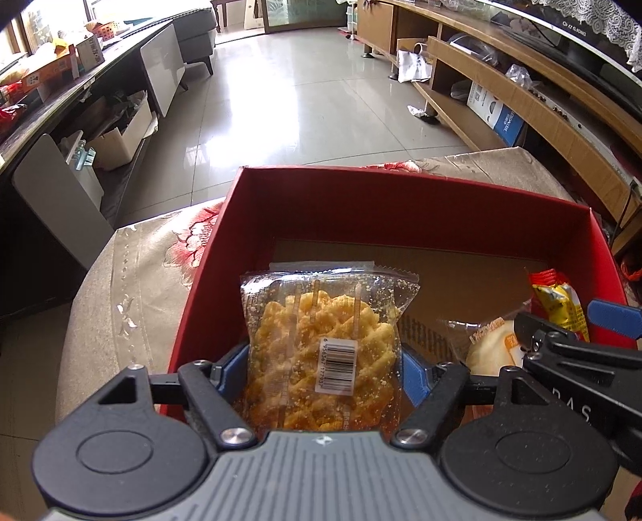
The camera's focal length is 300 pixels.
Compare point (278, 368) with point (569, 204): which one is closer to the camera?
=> Point (278, 368).
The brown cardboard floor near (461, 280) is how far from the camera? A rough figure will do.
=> 0.21 m.
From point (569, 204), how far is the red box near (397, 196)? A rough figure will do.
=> 0.14 m.
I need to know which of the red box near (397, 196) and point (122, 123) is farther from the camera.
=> Point (122, 123).
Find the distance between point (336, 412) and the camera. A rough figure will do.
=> 0.12 m.
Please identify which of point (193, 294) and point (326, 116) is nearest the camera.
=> Point (193, 294).
